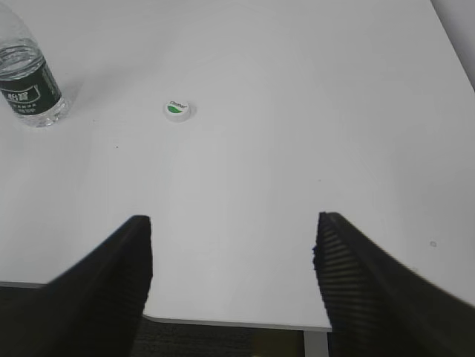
To line up with the white cap at pixel 177,111, the gripper must shift left.
In the pointing direction, the distance still to close between the jaws and the white cap at pixel 177,111 is 14.6 in.
The separation between the fingertips and the bottle at pixel 28,87 measures 15.1 in.
